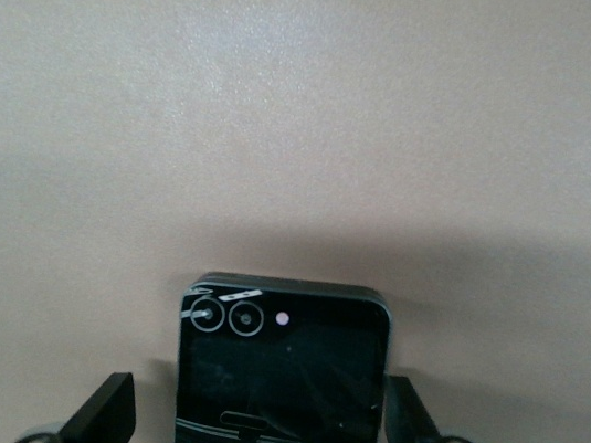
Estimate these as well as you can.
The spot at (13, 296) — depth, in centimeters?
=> about 16.5 cm
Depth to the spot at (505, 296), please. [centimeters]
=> about 14.9 cm
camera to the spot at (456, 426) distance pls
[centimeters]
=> about 15.5 cm
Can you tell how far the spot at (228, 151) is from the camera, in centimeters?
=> about 15.2 cm
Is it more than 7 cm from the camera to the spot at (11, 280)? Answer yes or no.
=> yes
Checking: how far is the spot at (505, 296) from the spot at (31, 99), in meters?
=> about 0.185 m
